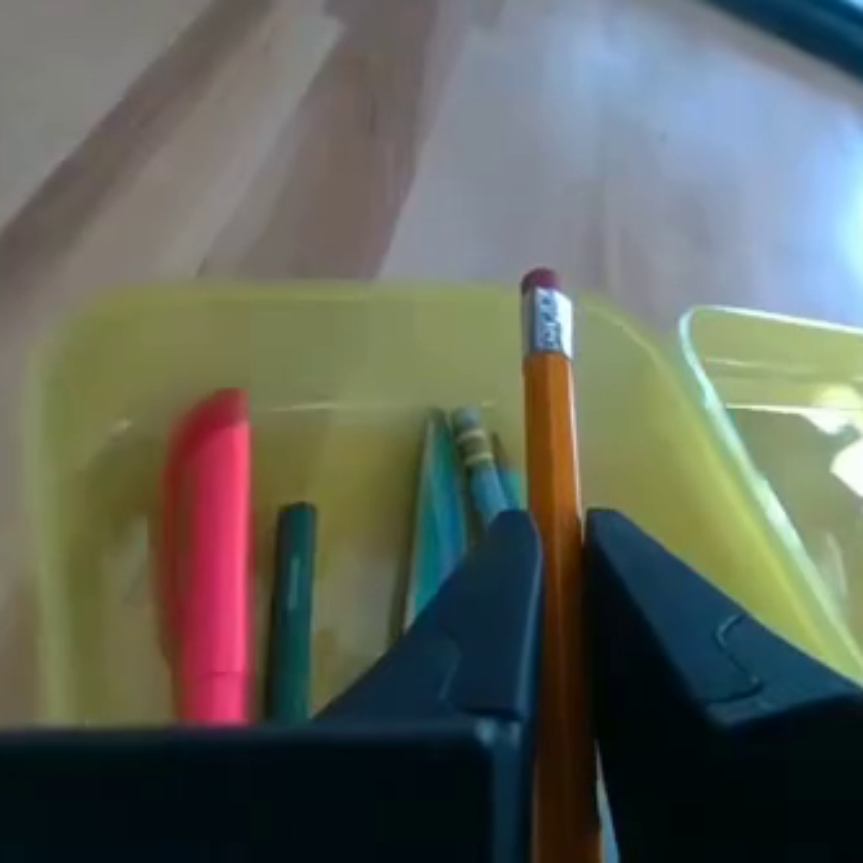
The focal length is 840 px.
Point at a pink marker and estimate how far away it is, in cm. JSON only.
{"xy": [207, 463], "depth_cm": 16.9}
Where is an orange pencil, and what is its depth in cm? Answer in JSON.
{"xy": [564, 784], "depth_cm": 7.9}
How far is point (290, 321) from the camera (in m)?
0.21
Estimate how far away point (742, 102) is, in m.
0.43
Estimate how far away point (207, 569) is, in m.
0.15
